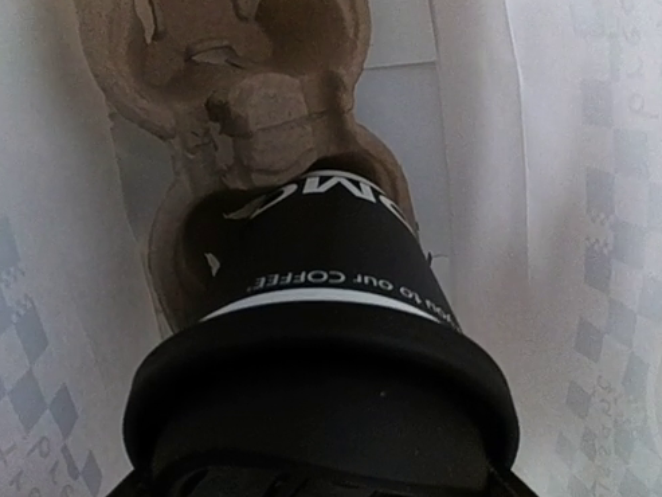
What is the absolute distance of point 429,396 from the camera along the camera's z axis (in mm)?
76

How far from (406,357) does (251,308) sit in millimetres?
29

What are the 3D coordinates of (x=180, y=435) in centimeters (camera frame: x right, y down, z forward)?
(-2.5, 3.2, 7.0)

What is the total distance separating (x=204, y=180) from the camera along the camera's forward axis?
140 mm

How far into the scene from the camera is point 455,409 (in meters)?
0.08

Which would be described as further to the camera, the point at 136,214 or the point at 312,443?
the point at 136,214

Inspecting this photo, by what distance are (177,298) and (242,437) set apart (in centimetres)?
9.1

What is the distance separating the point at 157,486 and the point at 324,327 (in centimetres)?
4.3

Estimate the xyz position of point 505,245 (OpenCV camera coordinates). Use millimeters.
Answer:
(90, -2, 223)

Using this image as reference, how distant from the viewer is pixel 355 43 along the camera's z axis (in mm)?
139

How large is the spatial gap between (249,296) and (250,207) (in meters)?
0.06

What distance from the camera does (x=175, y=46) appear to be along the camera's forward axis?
14.2 centimetres

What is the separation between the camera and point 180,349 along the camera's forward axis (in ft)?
0.26

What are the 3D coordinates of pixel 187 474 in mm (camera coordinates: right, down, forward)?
(-24, 38, 68)

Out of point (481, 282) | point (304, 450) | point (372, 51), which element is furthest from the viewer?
point (481, 282)

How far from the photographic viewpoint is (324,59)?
0.14 metres

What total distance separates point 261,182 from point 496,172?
0.13 metres

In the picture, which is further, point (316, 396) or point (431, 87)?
point (431, 87)

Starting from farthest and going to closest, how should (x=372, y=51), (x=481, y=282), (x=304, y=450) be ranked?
1. (x=481, y=282)
2. (x=372, y=51)
3. (x=304, y=450)

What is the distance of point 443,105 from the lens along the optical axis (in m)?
0.20

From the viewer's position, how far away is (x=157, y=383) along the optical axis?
0.08 m

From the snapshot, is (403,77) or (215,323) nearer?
(215,323)

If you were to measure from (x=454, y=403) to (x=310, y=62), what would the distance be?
114mm
